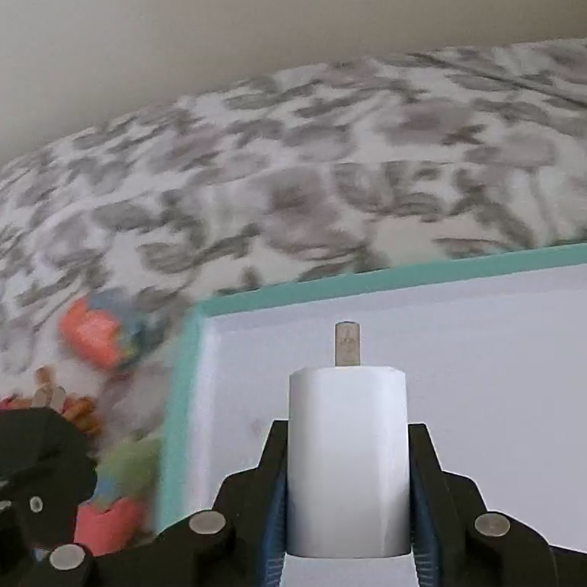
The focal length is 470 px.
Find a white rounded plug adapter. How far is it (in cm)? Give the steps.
Location: (346, 460)
Opposite edges: (288, 440), (408, 440)
Size in the image = 408 − 288 = 120 px
Physical size ≈ 2.5 cm
Distance from the camera = focal length × physical size / size in the image = 470 × 2.5 / 120 = 9.8 cm
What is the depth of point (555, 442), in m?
0.193
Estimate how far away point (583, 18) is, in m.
0.376
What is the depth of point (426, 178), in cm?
28.8
